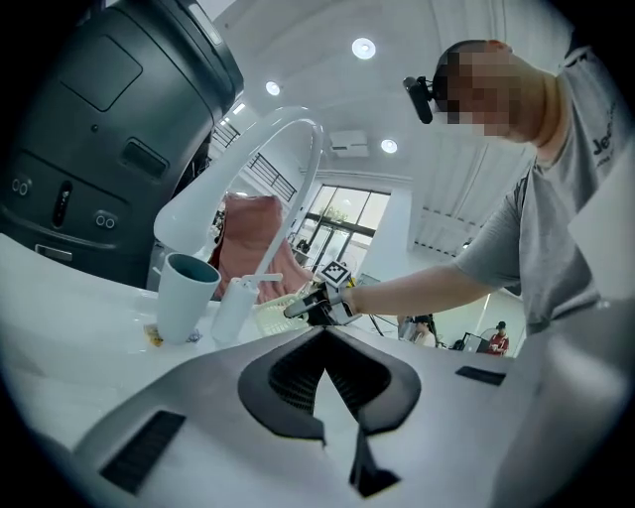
- Does the point at (326, 207) appear closer to the camera than the point at (401, 216) in this picture? Write 1 for yes and 0 for no.
- 0
- For this image, determine the depth of the point at (272, 313). (Unit: centimeters) Use a full sentence.
- The image puts the point at (272, 313) at a depth of 33 cm.
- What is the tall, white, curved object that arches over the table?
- It looks like a desk lamp.
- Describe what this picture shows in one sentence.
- A fisheye view from over a white surface shows a person in a grey shirt reaching toward a table that holds a cup, a pump bottle and a curved white lamp, in a bright, high-ceilinged room.
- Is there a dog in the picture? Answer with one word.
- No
- Give me the range from the camera to the point at (330, 246). (Unit: centimeters) Use a full sentence.
- The camera sees the point at (330, 246) at a depth of 608 cm.
